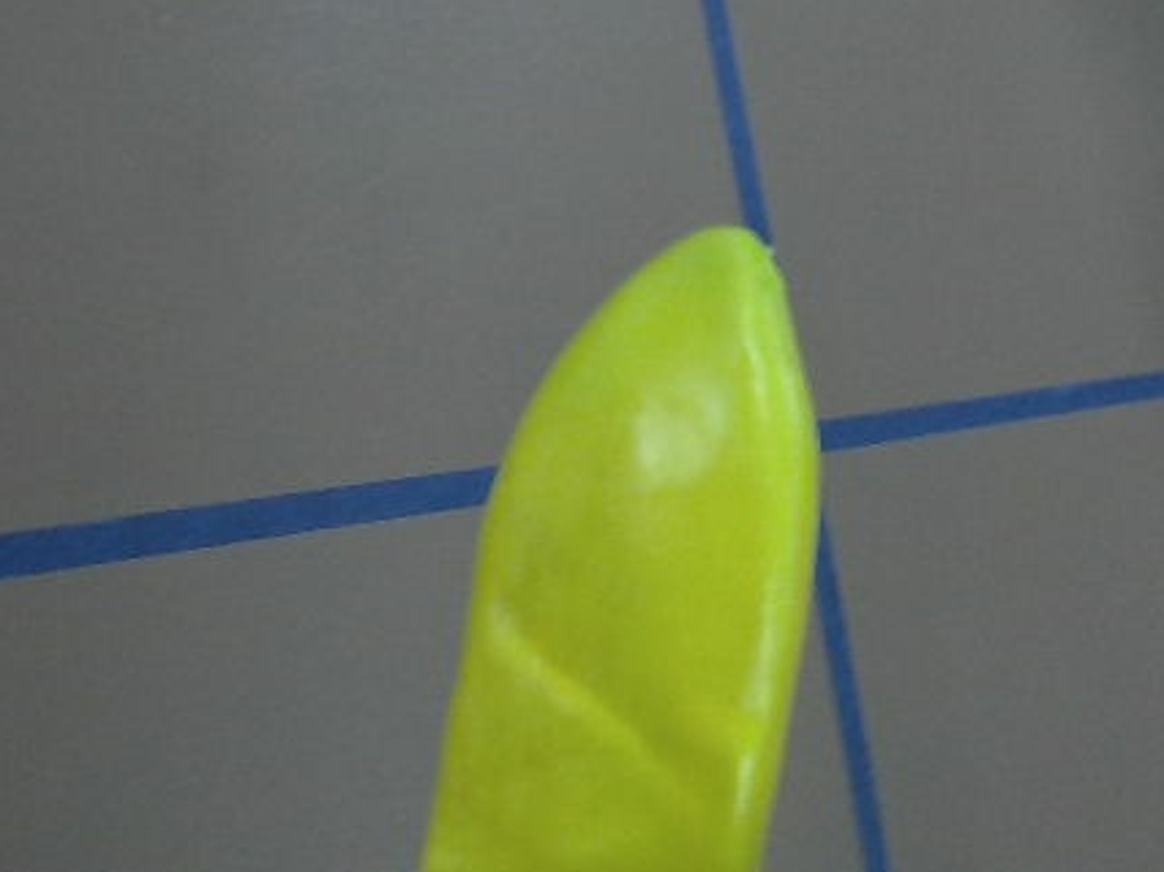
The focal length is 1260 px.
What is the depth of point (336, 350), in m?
0.326
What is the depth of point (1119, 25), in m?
0.498
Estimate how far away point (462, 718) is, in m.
0.141
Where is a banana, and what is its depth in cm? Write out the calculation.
Pixel: (614, 748)
Endpoints: (479, 553), (804, 609)
Size in pixels = sqrt((804 - 479)**2 + (609 - 553)**2) = 330 px
Physical size ~ 3.7 cm
Distance from the camera = focal length * physical size / size in pixels = 1260 * 3.7 / 330 = 14.1 cm
